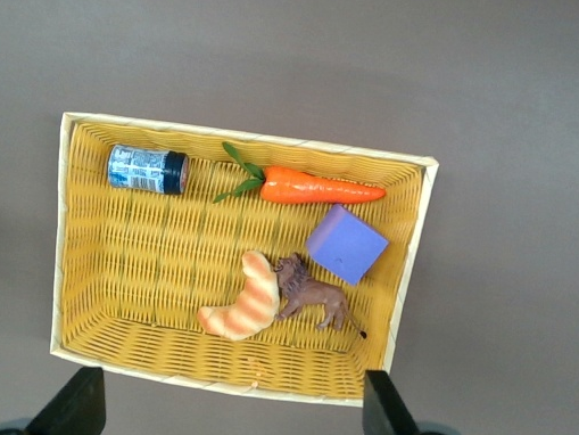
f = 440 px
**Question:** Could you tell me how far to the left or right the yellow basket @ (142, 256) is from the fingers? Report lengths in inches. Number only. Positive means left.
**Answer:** 5.5

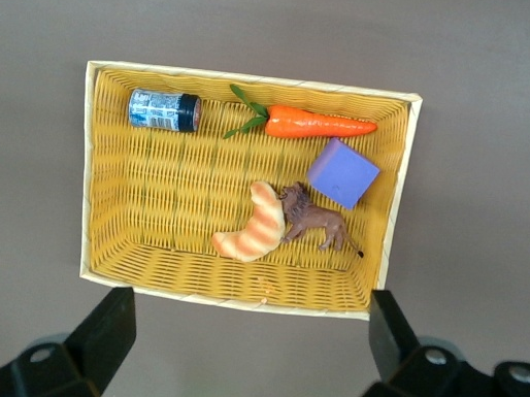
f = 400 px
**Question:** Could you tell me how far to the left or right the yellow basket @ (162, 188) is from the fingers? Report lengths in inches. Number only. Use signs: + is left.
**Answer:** 5.9

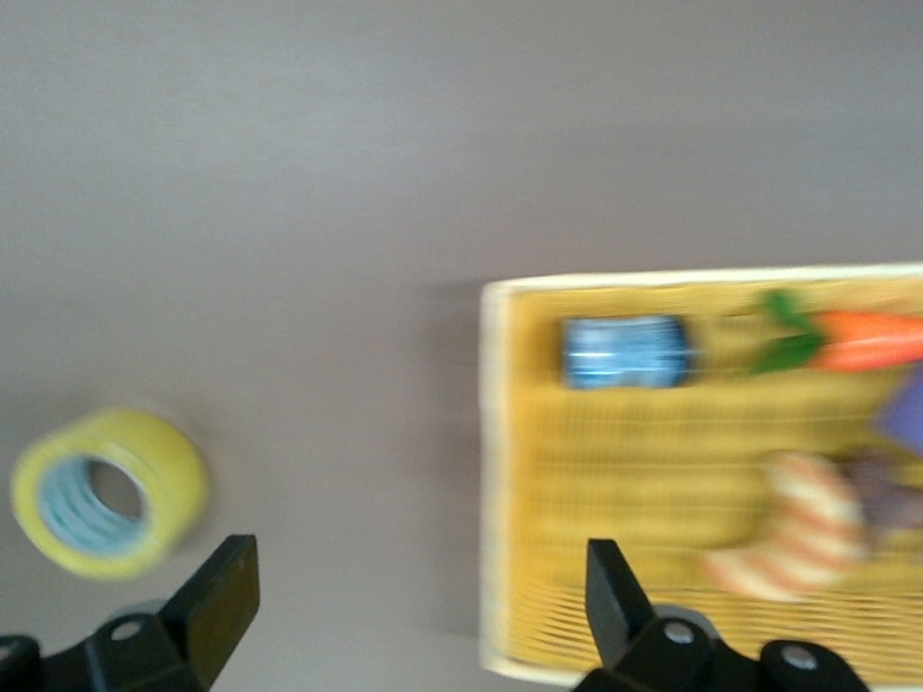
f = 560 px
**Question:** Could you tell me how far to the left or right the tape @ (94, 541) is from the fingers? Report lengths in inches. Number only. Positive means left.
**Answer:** 10.5

